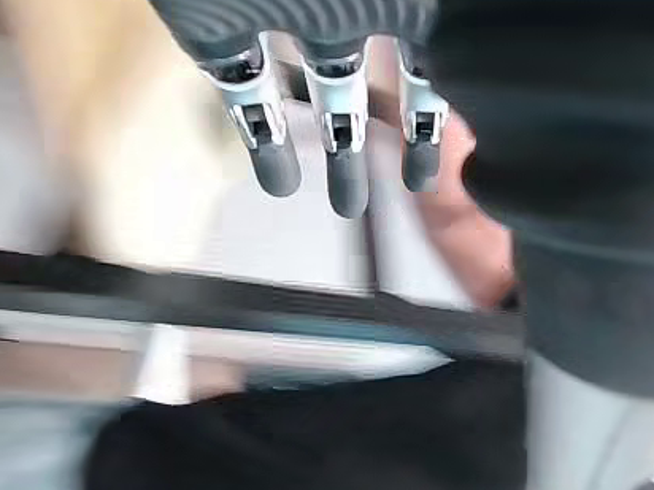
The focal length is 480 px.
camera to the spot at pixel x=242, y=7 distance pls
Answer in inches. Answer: 2.7in
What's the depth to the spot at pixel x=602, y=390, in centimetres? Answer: 6.5cm
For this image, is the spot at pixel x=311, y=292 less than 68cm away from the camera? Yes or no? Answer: yes
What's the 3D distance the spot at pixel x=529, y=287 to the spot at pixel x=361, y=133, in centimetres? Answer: 9.6cm
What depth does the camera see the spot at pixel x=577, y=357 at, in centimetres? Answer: 6.4cm
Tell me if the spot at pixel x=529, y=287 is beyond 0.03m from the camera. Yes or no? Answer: yes
